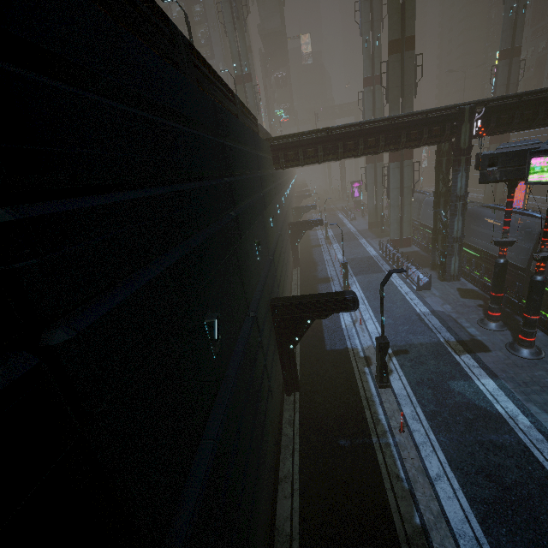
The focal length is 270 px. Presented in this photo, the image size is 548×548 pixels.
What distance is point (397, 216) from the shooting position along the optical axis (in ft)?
96.2

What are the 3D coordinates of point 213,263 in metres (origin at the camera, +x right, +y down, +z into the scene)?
(-1.19, -0.21, 5.40)

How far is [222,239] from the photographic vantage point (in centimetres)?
611

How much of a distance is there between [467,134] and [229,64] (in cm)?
5541

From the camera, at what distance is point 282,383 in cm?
1393

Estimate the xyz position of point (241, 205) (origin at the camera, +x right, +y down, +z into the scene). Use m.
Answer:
(-1.10, -2.27, 9.12)

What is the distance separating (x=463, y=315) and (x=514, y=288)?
4.88m

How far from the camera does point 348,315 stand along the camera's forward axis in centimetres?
1908

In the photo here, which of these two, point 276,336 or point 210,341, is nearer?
point 210,341

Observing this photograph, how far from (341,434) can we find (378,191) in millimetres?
34997

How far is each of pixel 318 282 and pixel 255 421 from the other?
18682 mm

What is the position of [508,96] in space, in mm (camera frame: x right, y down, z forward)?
(13481, -10228, 15773)

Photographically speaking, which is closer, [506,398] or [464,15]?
[506,398]

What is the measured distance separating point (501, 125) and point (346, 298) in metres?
16.7

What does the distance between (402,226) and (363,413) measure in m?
23.4

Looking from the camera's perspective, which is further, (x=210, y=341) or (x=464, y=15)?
(x=464, y=15)

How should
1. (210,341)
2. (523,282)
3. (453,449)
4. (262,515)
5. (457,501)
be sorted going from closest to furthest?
(210,341) < (262,515) < (457,501) < (453,449) < (523,282)

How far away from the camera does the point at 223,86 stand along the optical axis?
9.88 metres

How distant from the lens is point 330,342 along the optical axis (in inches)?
651

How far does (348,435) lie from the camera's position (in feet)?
35.2

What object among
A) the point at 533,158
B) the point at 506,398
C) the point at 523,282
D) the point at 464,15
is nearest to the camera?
the point at 533,158

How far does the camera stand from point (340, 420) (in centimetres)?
1139

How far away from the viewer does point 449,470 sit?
29.7 feet
